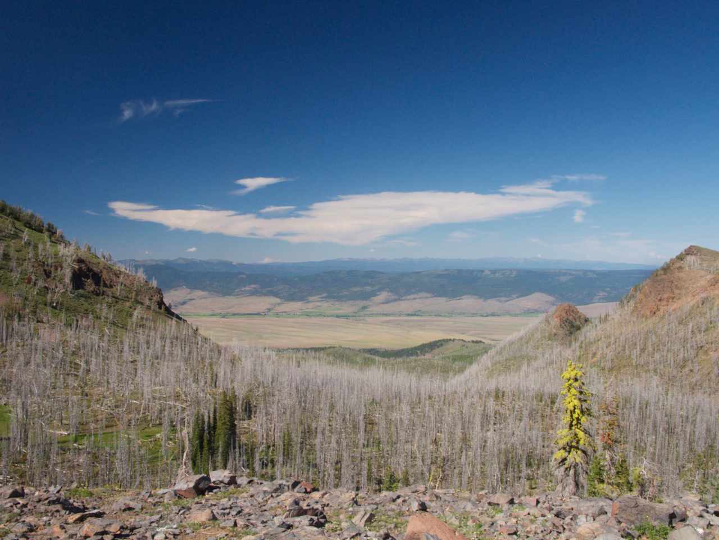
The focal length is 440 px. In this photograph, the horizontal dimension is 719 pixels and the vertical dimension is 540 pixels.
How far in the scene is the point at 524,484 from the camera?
6869 centimetres

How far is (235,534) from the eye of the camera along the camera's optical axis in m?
20.9

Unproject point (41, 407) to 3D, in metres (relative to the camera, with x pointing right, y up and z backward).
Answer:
(-49.50, -21.40, -68.12)

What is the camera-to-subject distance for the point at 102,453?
5866cm

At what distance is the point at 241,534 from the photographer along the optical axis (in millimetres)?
20906

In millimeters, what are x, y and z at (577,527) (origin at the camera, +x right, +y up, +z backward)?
(10822, -12777, -21734)

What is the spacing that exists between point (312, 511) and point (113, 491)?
20.1 m

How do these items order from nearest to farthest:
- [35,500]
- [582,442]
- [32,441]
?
[35,500], [582,442], [32,441]

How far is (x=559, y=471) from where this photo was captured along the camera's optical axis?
43188 millimetres

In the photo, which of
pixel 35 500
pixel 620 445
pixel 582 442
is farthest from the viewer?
pixel 620 445

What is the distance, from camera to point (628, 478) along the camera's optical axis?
55562mm

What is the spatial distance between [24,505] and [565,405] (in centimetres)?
4183

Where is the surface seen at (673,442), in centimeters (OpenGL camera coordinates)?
(5692, -3124, -7931)

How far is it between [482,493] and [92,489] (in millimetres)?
31914

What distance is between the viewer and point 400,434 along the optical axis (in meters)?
79.6

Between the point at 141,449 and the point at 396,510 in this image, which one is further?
the point at 141,449

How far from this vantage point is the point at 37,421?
6003cm

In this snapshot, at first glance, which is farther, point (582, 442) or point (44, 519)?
point (582, 442)

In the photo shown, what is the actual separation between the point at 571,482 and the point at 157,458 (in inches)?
2133

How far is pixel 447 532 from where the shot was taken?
1975cm

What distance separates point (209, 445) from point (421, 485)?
43.7 m

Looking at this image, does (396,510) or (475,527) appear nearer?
(475,527)

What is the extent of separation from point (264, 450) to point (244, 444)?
355cm
